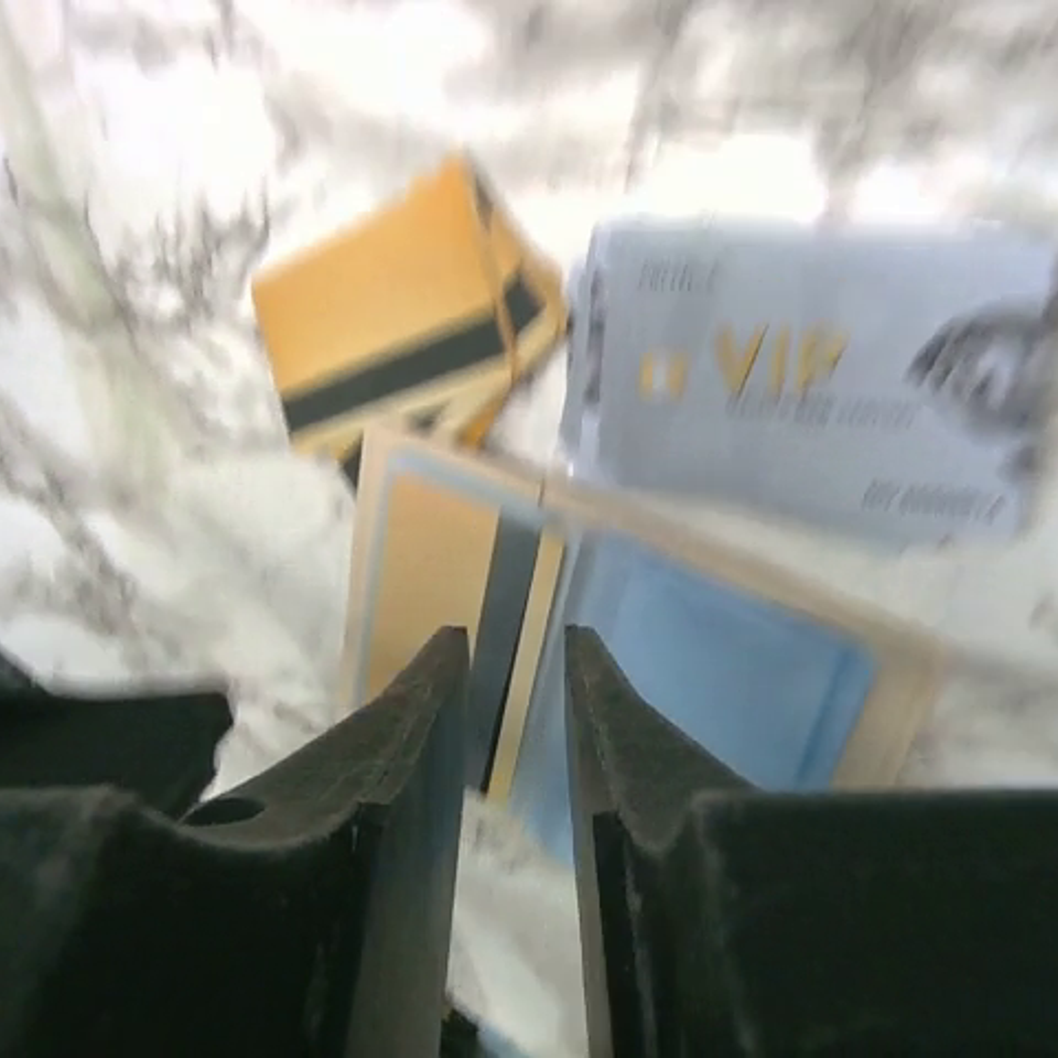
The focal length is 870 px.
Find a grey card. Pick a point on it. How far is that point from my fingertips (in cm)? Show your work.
Where the fingertips would meet: pixel (517, 648), depth ≈ 14.9 cm
Grey card: pixel (843, 380), depth ≈ 17.2 cm
Ahead = object depth − fingertip depth = 17.2 − 14.9 = 2.3 cm
Right of the fingertips ≈ 6.4 cm
Down from the fingertips ≈ -5.0 cm
Total distance = √(ahead² + right² + down²) = √(2.3² + 6.4² + (-5.0)²) = 8.4 cm
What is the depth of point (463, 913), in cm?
27.5
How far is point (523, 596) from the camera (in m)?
0.22
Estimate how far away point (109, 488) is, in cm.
33.3
